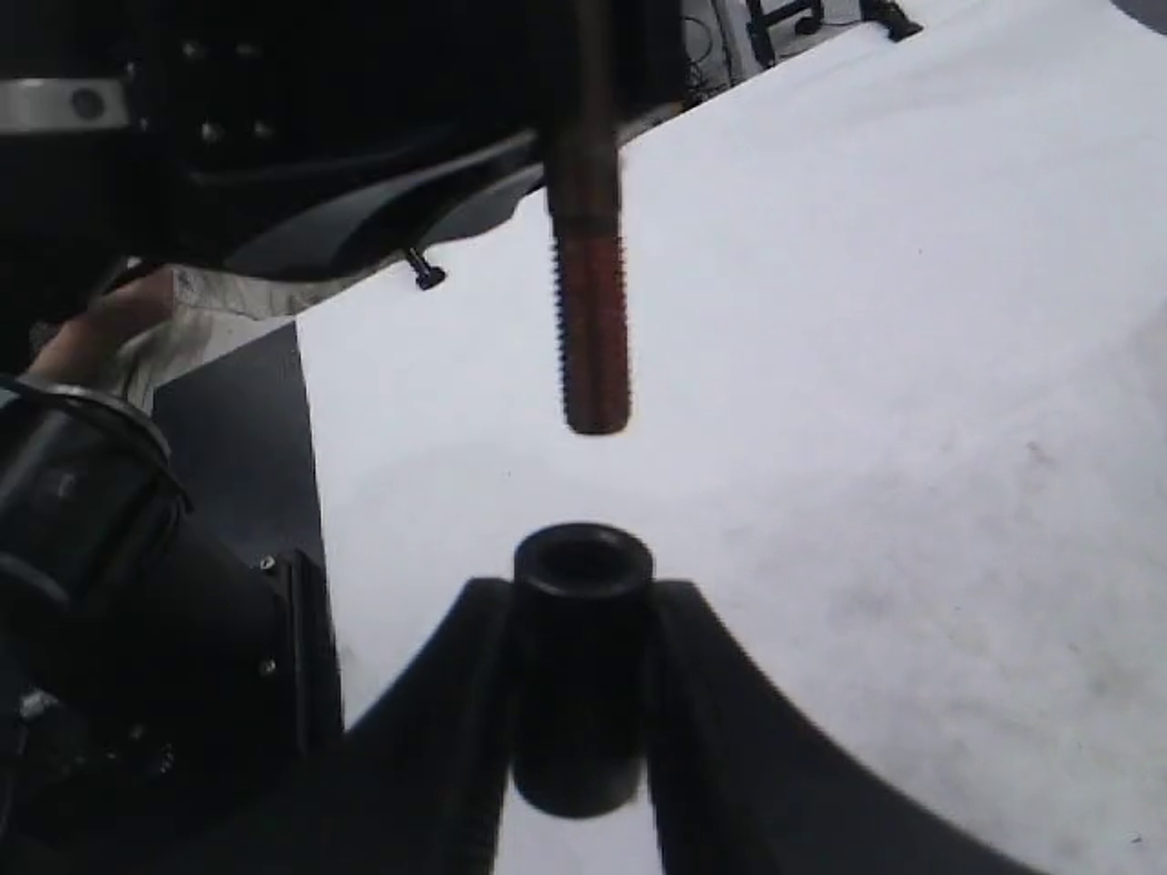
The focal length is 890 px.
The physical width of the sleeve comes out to 0.015 m.
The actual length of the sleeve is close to 0.037 m.
